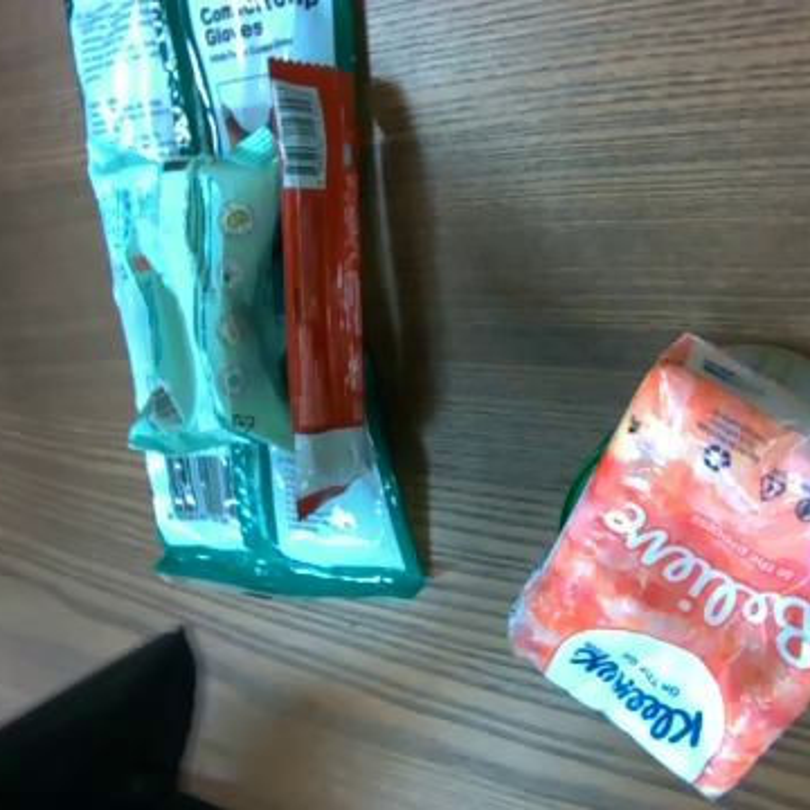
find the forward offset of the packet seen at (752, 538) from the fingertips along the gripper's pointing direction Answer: about 0.030 meters
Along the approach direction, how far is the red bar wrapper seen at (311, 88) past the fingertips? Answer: about 0.183 meters
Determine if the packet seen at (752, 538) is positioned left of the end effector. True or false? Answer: false
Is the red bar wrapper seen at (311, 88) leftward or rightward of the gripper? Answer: left
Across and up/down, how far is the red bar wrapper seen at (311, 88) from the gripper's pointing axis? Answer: left by 0.068 meters, then up by 0.066 meters
